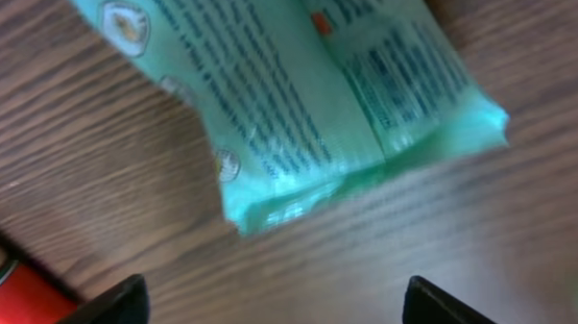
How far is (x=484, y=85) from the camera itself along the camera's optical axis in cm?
10.5

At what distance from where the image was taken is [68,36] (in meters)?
0.10

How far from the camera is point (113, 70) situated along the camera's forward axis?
0.11 meters

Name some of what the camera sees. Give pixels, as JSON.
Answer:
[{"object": "mint-green packet", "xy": [308, 99]}]

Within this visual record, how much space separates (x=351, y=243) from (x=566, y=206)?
3.20 inches

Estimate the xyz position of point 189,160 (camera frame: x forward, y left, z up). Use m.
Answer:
(0.125, 0.037, 0.000)

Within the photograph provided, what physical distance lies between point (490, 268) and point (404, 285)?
0.125ft

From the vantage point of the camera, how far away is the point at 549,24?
95 millimetres

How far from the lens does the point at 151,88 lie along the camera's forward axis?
10.9 centimetres

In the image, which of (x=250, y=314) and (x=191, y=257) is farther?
(x=250, y=314)

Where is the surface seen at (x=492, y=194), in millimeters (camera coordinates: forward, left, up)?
(129, -76, -12)

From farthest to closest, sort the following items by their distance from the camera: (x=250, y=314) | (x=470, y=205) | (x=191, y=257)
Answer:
(x=250, y=314) > (x=191, y=257) > (x=470, y=205)

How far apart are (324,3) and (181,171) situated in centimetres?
7.9

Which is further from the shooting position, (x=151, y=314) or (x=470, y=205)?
(x=151, y=314)

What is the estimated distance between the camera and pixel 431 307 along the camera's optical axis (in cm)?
7.9

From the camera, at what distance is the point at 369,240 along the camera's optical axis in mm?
145

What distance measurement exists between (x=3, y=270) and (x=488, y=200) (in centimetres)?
21.1

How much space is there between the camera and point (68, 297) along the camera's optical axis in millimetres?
180
